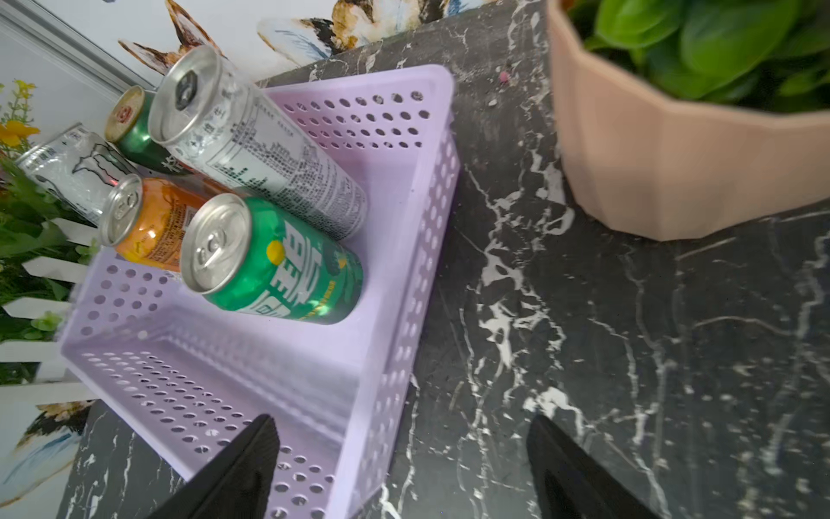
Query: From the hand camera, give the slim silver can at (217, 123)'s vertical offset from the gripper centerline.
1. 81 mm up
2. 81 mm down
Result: 1
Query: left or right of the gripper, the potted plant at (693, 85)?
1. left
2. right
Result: 2
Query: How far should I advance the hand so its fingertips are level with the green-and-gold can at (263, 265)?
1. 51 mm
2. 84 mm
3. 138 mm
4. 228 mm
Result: 2
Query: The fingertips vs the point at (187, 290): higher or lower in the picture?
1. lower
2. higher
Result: 1
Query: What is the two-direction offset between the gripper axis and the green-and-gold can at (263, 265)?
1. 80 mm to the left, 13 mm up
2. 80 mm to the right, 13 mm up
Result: 1
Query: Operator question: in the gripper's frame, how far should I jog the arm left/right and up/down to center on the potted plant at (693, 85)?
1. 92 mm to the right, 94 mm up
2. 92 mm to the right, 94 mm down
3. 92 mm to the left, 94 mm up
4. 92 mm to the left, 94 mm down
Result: 1
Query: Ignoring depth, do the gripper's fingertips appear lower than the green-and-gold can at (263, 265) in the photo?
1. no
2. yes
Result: 2
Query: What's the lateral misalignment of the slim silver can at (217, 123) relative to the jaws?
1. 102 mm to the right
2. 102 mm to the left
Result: 2
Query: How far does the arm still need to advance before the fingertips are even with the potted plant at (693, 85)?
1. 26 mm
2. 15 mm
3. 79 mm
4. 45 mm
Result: 4
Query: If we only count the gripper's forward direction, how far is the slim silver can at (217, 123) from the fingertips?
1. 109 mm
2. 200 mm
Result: 1
